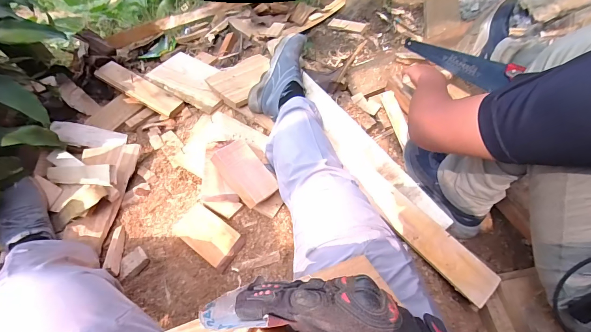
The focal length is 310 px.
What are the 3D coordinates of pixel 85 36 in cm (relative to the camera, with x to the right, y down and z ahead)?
(-74.5, -45.9, 111.0)

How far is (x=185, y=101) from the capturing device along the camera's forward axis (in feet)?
3.543

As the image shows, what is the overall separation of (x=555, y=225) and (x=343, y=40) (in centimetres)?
103.1

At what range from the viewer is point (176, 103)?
3.491 ft

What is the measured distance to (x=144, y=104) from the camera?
1.073 metres

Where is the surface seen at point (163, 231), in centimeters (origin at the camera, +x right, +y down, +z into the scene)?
(-34.1, 16.9, 80.9)

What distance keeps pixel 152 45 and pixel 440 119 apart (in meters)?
1.262

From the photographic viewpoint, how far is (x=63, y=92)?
44.80 inches

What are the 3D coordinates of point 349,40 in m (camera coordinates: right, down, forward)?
(0.223, -0.522, 1.298)

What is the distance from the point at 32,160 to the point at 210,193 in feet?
2.180

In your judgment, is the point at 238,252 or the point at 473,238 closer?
the point at 238,252

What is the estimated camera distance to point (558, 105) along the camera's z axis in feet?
1.283

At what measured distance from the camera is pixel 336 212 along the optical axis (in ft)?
1.959

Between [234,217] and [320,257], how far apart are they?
314 millimetres

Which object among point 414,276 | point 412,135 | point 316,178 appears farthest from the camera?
point 316,178

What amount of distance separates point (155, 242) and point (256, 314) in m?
0.610

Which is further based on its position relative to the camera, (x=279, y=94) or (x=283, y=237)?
(x=279, y=94)

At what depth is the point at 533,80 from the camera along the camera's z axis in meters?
0.429

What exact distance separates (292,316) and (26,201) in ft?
2.707

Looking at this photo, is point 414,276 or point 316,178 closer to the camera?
point 414,276

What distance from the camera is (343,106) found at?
99.1 centimetres

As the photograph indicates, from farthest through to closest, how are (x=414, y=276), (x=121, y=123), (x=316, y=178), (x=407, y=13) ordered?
(x=407, y=13), (x=121, y=123), (x=316, y=178), (x=414, y=276)

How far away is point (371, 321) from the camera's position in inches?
9.42
